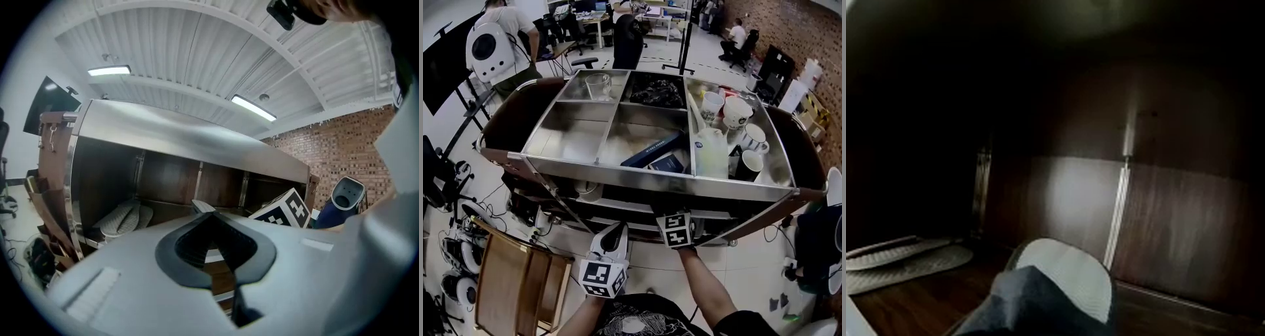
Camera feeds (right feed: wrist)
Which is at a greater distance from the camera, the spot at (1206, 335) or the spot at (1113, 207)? spot at (1113, 207)
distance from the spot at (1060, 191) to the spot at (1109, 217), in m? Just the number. 0.118
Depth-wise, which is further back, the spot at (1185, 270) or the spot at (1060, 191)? spot at (1060, 191)
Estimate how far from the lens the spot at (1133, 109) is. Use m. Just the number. 0.433
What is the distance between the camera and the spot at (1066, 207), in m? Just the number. 0.460
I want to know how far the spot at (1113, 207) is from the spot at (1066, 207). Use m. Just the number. 0.100
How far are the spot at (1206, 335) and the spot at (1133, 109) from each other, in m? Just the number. 0.398
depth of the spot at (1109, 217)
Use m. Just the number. 0.419
